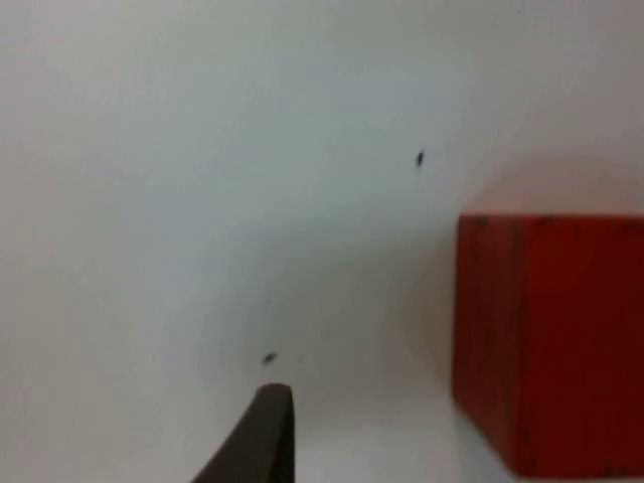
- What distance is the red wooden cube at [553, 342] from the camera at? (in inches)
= 4.5
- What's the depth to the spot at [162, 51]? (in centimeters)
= 15.2
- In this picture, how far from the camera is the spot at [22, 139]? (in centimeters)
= 15.2
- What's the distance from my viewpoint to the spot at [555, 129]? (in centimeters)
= 15.9
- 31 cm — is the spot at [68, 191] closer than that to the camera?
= yep
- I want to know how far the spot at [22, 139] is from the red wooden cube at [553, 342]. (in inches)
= 5.1
